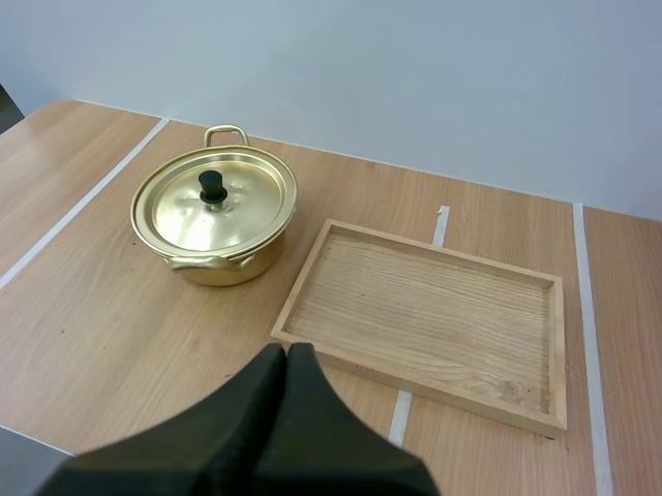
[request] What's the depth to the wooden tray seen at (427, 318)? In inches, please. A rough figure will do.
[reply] 16
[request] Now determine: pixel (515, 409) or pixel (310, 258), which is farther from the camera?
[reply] pixel (310, 258)
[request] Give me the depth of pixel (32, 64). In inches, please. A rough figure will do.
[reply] 25
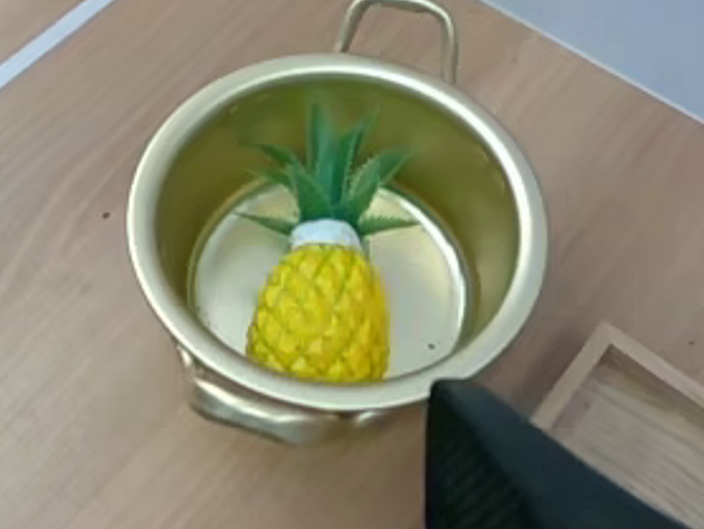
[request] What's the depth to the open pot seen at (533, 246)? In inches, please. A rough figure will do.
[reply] 15
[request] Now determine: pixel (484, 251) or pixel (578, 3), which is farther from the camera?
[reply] pixel (578, 3)
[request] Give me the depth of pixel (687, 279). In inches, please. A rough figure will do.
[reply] 19
